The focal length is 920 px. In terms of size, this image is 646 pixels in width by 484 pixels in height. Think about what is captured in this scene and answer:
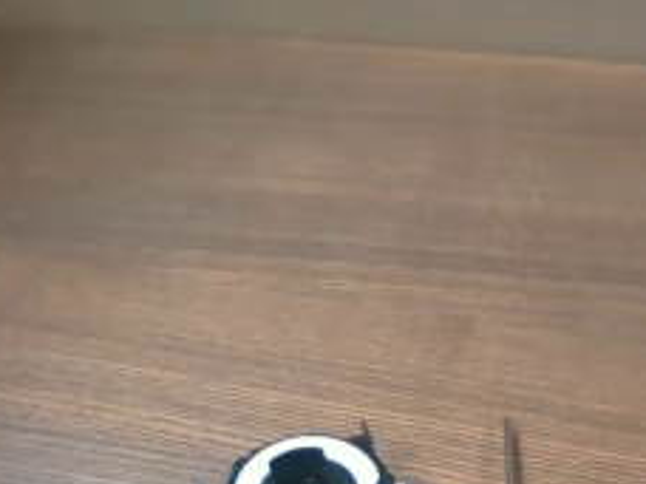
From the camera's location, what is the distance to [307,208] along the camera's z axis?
46.9 cm

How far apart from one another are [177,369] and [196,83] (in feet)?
0.918

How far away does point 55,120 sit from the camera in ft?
1.894

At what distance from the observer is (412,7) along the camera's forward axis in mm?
622

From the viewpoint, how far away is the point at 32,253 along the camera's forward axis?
1.486 feet

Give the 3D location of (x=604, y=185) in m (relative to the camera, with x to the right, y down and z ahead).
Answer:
(0.145, -0.029, 0.467)

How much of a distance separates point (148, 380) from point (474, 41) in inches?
14.06

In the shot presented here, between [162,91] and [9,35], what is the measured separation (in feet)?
0.570

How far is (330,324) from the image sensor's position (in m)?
0.390

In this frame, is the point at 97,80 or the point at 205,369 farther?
the point at 97,80

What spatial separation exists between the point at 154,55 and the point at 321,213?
249 millimetres

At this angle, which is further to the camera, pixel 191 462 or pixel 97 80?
pixel 97 80

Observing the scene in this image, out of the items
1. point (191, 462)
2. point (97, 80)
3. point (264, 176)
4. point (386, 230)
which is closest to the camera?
point (191, 462)

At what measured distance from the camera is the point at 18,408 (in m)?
0.361

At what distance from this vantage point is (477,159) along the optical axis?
49.9 cm

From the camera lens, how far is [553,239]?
43.1cm

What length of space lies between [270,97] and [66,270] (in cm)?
19.7

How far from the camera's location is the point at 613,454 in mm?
316

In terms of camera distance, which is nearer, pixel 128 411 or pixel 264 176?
pixel 128 411

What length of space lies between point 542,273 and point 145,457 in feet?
0.624

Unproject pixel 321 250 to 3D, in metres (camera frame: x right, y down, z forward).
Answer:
(0.000, 0.005, 0.437)

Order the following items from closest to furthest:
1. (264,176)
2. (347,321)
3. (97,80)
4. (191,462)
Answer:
(191,462)
(347,321)
(264,176)
(97,80)

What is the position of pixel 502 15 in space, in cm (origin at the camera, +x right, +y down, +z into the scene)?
(11.8, -14.6, 60.3)
